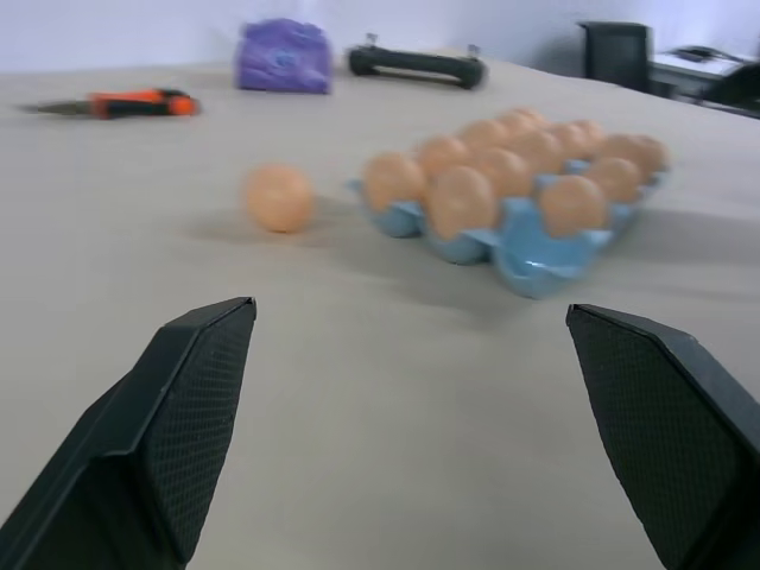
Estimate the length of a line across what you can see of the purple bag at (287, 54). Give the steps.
Real span ≈ 11.3 cm
Edges: (238, 52), (330, 57)
Apparent span = sqrt((330 - 238)^2 + (57 - 52)^2) = 92 px
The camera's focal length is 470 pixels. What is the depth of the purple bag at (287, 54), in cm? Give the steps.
Distance = focal length * real span / apparent span = 470 * 11.3 / 92 = 57.7 cm
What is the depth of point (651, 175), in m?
0.325
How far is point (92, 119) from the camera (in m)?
0.453
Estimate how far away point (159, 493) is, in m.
0.060
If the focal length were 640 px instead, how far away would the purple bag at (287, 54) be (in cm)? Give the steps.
Distance = focal length * real span / apparent span = 640 * 11.3 / 92 = 78.6 cm
